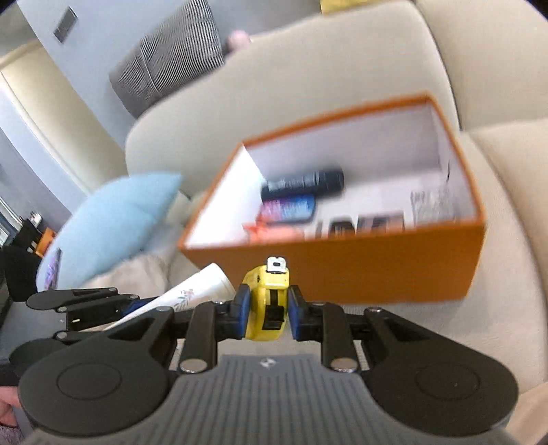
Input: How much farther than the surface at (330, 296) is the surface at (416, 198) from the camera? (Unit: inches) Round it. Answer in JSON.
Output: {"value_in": 2}
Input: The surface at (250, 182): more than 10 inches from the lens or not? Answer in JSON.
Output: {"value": true}
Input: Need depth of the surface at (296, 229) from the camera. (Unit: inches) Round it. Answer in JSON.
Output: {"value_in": 15}
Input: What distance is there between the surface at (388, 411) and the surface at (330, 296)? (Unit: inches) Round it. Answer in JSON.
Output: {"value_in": 9}
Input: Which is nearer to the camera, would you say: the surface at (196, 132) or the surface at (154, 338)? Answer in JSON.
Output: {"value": "surface at (154, 338)"}
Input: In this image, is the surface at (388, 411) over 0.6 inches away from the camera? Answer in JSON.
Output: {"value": true}
